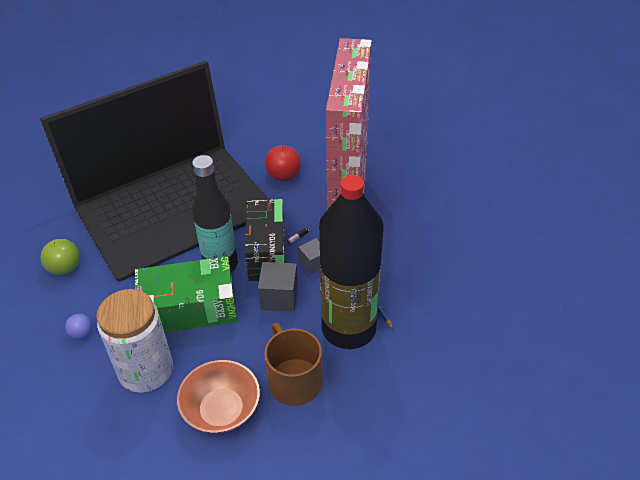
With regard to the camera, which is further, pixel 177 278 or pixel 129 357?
pixel 177 278

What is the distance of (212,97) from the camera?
1.36 meters

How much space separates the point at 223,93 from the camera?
5.214 feet

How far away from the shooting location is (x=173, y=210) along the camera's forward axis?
131.9 cm

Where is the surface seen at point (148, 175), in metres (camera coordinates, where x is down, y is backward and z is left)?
(-0.124, -1.379, 0.330)

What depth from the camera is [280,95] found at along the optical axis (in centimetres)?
158.1

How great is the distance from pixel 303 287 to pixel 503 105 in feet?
2.15

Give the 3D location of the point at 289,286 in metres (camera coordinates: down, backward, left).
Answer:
(0.074, -1.136, 0.048)

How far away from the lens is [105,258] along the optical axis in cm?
124.2

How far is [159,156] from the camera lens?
1368 millimetres

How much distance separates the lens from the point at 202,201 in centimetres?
111.3

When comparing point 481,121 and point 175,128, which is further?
point 481,121

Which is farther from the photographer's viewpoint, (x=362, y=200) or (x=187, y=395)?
(x=187, y=395)

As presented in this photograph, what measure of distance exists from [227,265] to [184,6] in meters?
0.97

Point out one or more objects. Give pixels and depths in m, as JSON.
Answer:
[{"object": "jar", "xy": [135, 340], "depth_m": 0.977}]

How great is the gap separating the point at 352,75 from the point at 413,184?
1.127ft

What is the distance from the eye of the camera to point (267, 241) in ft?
3.87

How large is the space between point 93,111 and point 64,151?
0.288 ft
